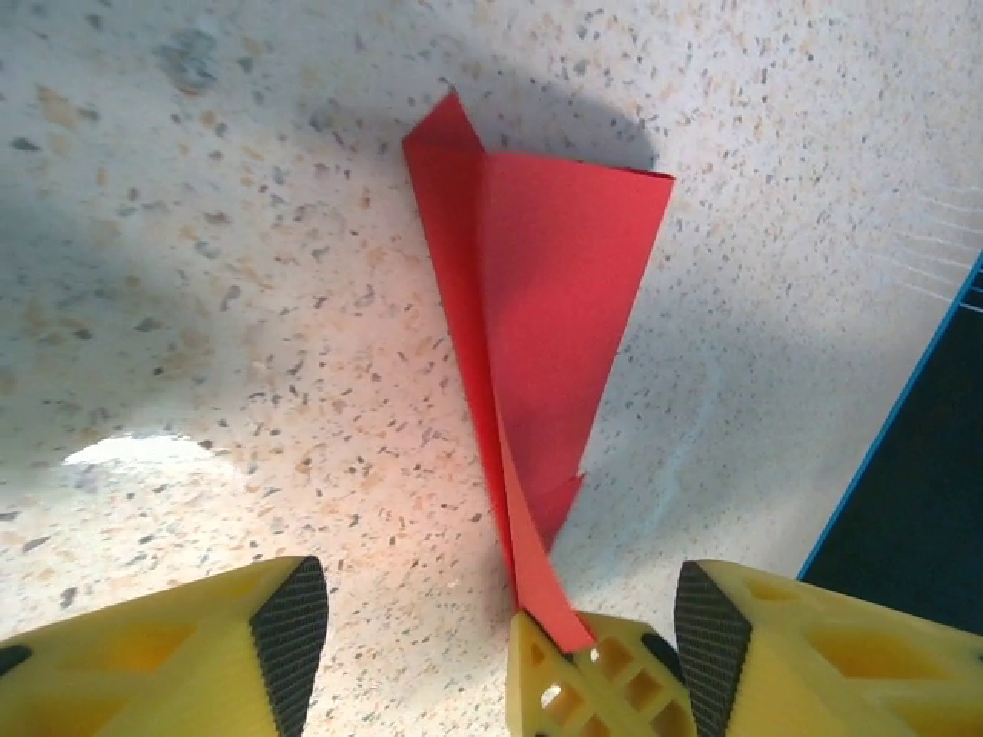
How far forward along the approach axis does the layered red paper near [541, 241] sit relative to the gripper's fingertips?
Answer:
~0.074 metres
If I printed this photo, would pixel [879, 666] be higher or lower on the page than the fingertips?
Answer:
lower
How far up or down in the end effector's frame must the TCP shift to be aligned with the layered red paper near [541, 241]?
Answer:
0.035 metres up
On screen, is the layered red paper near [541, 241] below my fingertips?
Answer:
no
